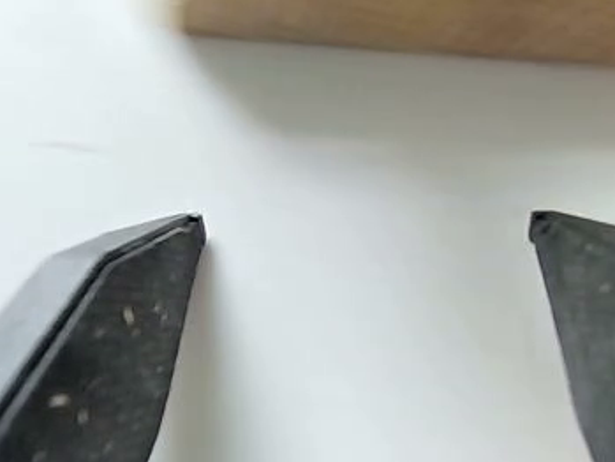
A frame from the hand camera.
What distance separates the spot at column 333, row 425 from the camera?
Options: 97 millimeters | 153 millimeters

97 millimeters

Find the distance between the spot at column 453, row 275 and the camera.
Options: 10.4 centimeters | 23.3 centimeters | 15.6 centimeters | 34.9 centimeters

10.4 centimeters

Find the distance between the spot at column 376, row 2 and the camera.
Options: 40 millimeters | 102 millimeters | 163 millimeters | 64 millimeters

102 millimeters

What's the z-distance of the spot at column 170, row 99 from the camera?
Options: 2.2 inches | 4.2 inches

4.2 inches

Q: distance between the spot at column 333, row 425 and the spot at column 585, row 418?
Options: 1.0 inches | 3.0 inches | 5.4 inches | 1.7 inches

1.7 inches

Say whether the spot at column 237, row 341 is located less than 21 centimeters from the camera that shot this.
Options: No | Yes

Yes

